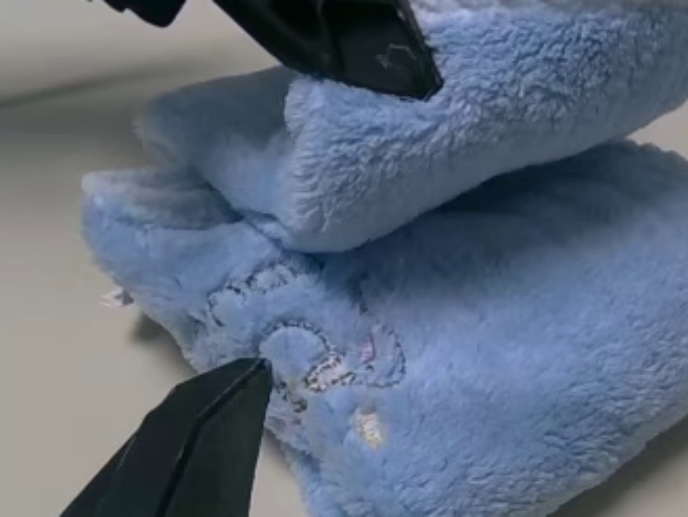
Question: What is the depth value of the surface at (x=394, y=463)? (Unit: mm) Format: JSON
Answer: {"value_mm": 158}

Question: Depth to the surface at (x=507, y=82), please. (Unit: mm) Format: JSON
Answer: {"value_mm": 163}

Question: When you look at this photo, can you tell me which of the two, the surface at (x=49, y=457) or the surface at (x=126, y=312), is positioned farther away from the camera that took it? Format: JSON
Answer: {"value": "surface at (x=126, y=312)"}

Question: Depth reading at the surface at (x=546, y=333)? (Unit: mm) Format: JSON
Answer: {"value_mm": 173}

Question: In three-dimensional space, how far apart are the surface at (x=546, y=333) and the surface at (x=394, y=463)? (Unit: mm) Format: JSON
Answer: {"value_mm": 44}

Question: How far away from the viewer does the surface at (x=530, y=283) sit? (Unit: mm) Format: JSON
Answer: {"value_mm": 182}

